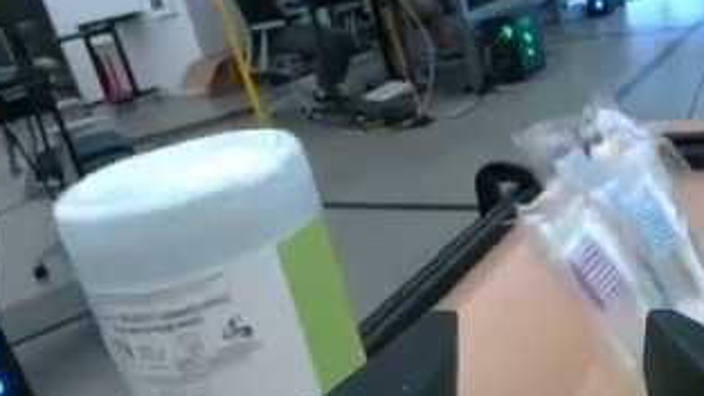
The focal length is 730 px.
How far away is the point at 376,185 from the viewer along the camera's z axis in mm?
3849

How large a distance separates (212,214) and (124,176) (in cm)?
6.4

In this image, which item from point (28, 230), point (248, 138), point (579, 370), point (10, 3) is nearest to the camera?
point (248, 138)

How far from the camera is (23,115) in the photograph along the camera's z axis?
270.6 cm

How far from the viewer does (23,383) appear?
246.6cm

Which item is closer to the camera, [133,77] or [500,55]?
[500,55]

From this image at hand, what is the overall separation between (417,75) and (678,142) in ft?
15.063

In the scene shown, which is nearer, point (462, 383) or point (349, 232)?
point (462, 383)

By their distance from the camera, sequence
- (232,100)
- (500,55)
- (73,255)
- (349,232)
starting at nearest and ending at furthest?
(73,255)
(349,232)
(500,55)
(232,100)

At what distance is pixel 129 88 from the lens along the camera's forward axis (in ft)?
21.138

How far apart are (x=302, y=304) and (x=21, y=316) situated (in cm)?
306.3

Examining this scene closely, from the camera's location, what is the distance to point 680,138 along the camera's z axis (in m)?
0.771

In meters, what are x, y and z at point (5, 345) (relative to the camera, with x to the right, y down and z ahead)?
(-1.041, 0.454, 2.432)

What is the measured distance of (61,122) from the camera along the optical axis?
288.0 centimetres

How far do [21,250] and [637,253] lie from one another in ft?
12.806

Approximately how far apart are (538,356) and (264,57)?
18.373ft

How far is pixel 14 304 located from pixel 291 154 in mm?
3236

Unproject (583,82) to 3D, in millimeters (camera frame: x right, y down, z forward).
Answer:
(1550, -776, 4699)

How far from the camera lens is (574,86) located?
4.699 meters

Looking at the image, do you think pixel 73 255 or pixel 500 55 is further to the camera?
pixel 500 55

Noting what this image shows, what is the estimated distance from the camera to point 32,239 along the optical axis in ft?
12.575

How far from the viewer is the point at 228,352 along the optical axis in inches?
11.95

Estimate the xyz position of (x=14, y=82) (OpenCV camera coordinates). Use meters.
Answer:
(-1.084, -0.378, 2.610)
